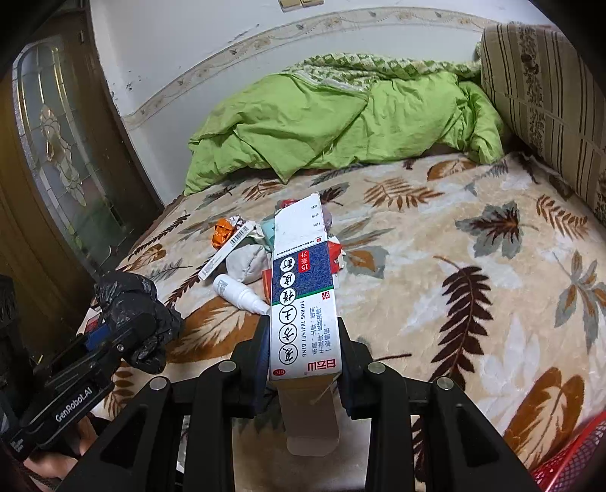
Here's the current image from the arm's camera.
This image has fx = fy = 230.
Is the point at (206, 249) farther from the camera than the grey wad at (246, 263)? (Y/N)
Y
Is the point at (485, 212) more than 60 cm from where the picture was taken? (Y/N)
N
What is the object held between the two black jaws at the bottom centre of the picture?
It is an opened cardboard box with Chinese writing on it.
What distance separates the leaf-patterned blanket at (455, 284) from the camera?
About 21.1 cm from the camera.
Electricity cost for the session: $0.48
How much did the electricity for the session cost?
$0.48
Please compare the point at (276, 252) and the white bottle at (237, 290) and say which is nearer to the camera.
the point at (276, 252)
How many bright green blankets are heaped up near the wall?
Just one
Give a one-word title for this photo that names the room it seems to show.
Bedroom
